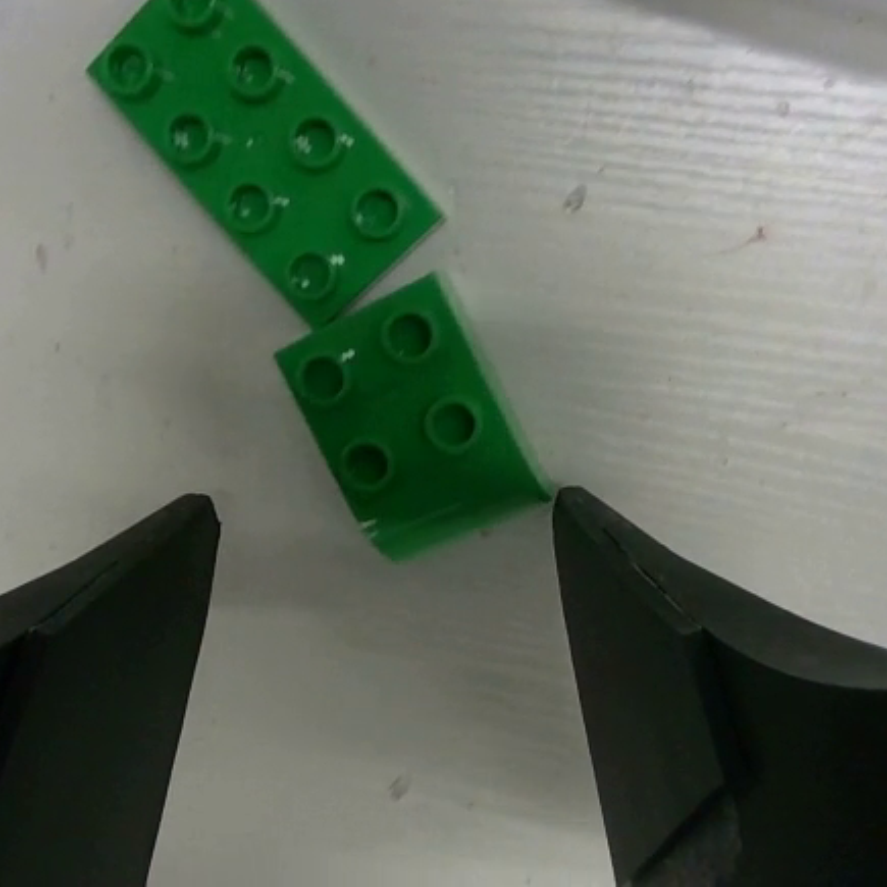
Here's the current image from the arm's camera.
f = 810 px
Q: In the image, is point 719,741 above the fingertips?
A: nope
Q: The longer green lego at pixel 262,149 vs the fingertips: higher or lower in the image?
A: higher
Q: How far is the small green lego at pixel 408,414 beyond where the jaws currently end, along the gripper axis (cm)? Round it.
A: 1 cm
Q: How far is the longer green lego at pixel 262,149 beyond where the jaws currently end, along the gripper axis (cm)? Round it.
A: 5 cm
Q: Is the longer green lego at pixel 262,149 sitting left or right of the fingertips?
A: left
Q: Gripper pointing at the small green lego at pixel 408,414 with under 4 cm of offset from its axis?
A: yep
